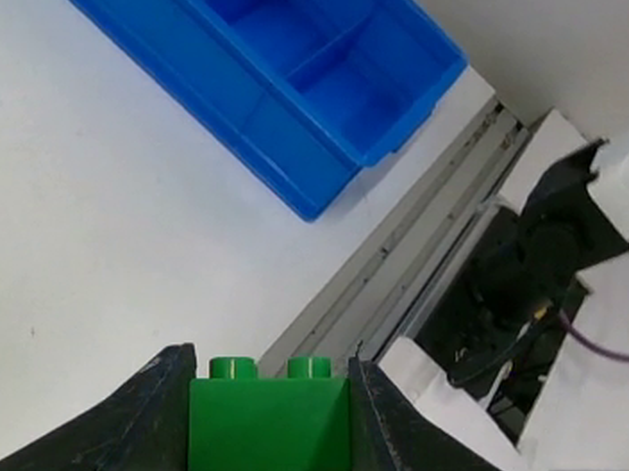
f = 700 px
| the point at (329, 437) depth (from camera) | 5.3 in |
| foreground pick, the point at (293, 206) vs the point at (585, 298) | the point at (293, 206) |
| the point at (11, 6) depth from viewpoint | 20.0 in |
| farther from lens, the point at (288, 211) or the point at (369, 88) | the point at (369, 88) |
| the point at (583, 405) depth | 23.2 in |
